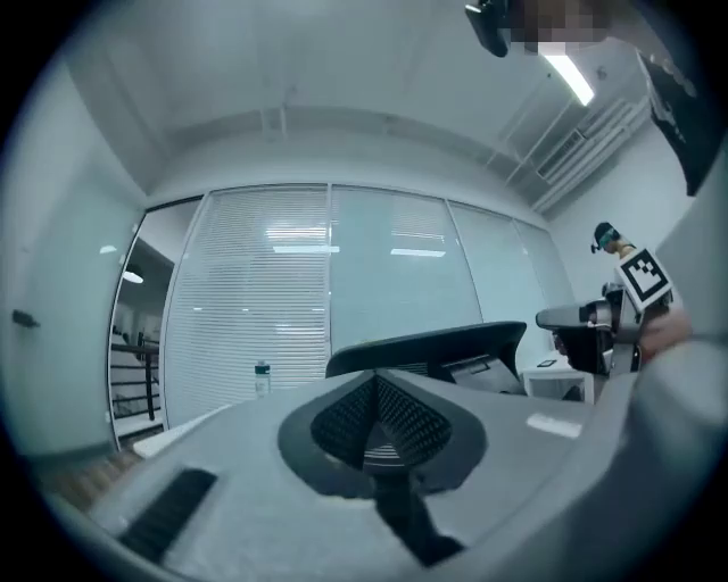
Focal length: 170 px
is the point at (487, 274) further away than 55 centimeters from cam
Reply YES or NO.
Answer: YES
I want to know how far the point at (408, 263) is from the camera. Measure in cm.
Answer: roughly 115.3 centimeters
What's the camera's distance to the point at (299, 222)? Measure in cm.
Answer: roughly 110.0 centimeters
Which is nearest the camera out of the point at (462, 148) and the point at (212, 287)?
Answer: the point at (212, 287)
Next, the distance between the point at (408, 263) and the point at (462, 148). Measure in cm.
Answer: roughly 220.6 centimeters
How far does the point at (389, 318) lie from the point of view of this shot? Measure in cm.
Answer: roughly 100.1 centimeters
